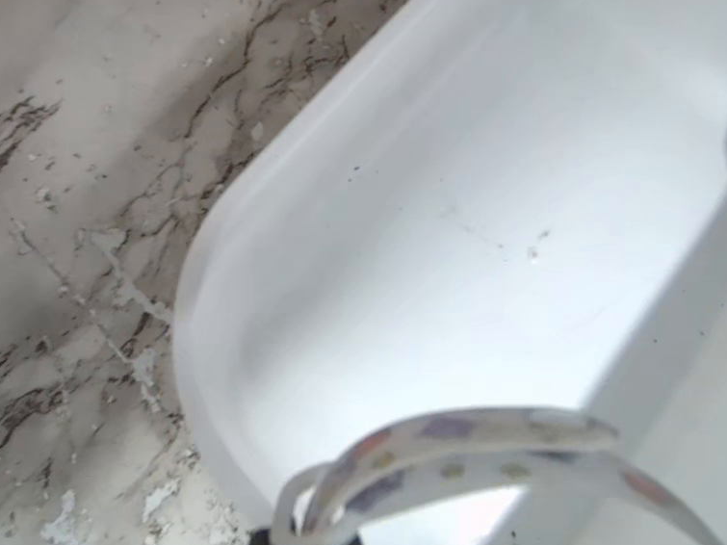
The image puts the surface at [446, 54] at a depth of 24.1 centimetres.
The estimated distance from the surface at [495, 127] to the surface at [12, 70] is 17.7 centimetres.
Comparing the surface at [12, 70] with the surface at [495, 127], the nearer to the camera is the surface at [12, 70].
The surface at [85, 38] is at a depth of 21.9 centimetres.
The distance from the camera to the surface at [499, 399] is 23.1 centimetres.
